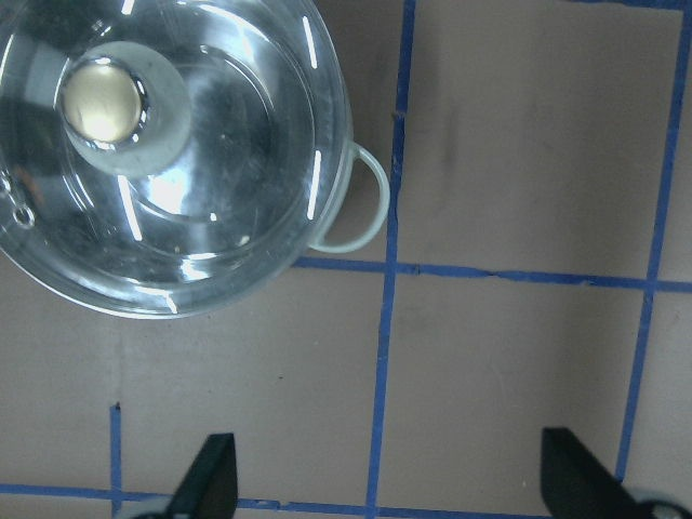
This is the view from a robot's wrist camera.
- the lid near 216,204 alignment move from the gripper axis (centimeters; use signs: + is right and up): -11.6, 7.4
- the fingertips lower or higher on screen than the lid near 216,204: lower
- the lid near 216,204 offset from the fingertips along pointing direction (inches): 9.6
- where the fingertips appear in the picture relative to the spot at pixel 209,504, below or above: above
